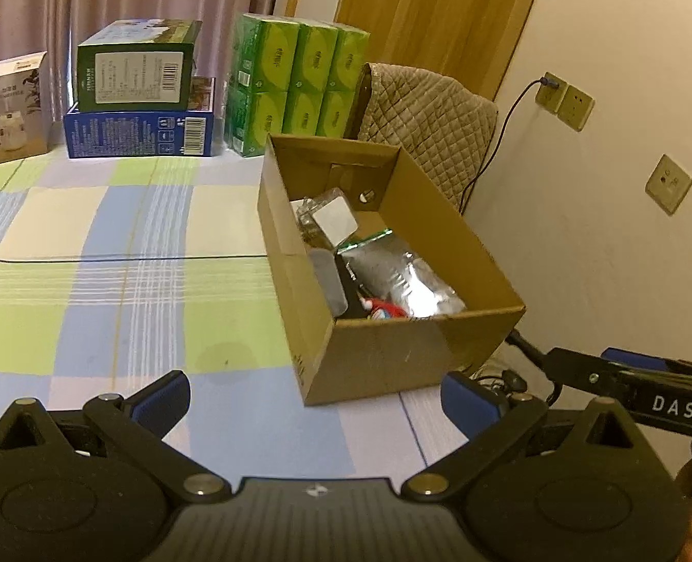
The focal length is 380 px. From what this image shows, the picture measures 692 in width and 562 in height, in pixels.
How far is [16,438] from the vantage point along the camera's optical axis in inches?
2.36

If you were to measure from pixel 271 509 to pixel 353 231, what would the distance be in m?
0.507

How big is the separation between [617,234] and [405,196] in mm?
498

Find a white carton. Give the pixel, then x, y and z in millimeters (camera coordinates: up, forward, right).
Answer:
[14,111], at (308, 439, -582)

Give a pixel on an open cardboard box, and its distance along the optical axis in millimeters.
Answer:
(378,367), 349 millimeters

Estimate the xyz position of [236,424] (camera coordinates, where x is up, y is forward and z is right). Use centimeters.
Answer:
(-13.6, 33.5, -10.2)

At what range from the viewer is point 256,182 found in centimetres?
63.5

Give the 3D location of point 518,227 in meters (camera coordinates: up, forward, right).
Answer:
(0.139, 0.934, 0.456)

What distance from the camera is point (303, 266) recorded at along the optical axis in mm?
343

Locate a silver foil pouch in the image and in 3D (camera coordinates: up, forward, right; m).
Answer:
[404, 280], at (0.001, 0.459, 0.070)

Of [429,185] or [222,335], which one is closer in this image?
[222,335]

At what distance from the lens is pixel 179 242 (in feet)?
1.594

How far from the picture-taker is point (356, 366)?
33.3 cm

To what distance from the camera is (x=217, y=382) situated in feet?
1.188

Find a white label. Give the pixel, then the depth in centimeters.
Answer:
(332, 213), 52.5 centimeters

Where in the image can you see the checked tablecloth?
[70, 285]

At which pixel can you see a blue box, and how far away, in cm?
(140, 134), 57.3 cm

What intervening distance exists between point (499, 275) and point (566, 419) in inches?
13.37

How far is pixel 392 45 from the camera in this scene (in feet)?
2.532

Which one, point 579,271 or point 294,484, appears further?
point 579,271

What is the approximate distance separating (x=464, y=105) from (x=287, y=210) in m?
0.733

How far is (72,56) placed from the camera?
1.072 meters

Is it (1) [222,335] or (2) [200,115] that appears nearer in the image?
(1) [222,335]
